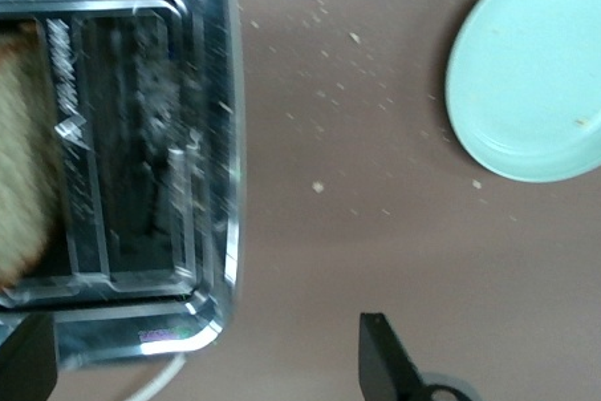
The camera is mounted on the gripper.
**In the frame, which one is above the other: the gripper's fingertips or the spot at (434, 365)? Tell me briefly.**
In the frame, the gripper's fingertips are above the spot at (434, 365).

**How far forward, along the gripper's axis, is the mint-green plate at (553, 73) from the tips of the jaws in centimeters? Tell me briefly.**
Close to 28.4 centimetres.

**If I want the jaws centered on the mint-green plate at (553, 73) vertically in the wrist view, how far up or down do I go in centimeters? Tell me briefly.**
Target offset 8.6 centimetres up.

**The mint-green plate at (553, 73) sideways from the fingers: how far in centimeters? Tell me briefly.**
27.8 centimetres right, roughly.

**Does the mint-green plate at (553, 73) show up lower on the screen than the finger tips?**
No.

